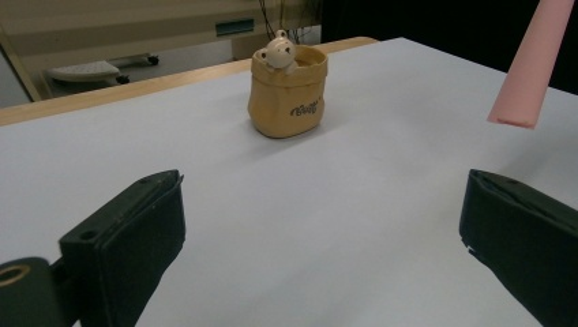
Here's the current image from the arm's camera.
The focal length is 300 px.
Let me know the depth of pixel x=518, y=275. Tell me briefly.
0.072 meters or so.
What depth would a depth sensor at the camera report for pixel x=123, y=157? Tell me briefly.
Roughly 0.286 meters from the viewpoint.
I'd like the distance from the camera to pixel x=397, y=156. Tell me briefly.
Around 0.306 meters.
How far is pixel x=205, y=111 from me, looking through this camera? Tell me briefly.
Approximately 0.360 meters.
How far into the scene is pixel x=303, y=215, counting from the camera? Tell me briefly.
About 0.238 meters from the camera.
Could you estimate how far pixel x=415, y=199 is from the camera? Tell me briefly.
It's about 0.258 meters away.
